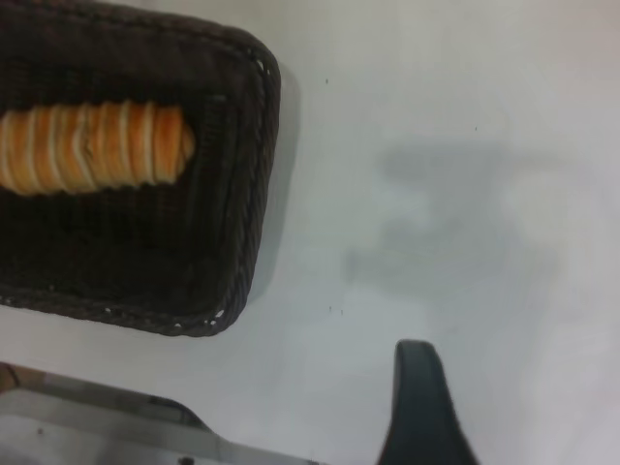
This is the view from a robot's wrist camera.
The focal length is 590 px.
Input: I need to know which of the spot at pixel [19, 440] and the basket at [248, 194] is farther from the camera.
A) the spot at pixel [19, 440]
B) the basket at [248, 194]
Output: A
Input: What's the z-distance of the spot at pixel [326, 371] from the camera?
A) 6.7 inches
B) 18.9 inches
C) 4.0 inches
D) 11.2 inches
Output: B
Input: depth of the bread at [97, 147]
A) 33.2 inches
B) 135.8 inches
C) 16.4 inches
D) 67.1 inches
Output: C
